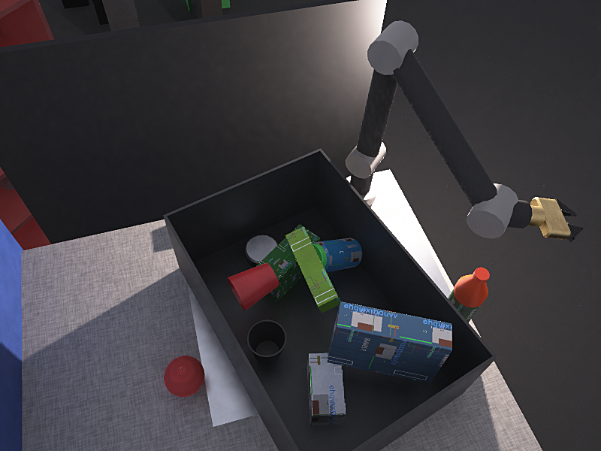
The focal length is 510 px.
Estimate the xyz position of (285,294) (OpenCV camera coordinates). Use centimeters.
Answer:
(-3.7, 16.6, 123.6)

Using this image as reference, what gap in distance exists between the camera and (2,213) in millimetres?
1973

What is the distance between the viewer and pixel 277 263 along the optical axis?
3.824 ft

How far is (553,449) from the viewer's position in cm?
179.3

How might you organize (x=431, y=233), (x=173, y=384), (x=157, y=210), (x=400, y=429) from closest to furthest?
(x=400, y=429) → (x=173, y=384) → (x=157, y=210) → (x=431, y=233)

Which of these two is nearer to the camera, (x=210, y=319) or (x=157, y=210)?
(x=210, y=319)

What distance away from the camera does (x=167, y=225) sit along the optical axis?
43.12 inches

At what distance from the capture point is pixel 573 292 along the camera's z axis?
215.9 centimetres

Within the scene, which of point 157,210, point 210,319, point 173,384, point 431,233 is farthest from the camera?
point 431,233

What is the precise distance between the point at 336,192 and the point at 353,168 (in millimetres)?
99

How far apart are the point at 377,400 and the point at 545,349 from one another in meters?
1.214

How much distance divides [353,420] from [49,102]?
1.014 metres

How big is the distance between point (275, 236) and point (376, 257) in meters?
0.283

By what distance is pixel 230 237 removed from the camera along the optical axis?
4.212ft

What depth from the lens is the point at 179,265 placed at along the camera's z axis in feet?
4.099

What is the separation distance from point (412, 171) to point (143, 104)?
1.537m

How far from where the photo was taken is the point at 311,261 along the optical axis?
3.564 feet

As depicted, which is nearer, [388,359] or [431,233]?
[388,359]

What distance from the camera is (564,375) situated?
1.950 m

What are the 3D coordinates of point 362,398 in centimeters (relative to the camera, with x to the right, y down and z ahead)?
(13.3, 37.0, 109.9)

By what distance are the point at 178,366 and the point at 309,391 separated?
275 mm

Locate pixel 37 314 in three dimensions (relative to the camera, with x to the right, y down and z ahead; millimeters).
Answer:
(-608, 206, 1186)
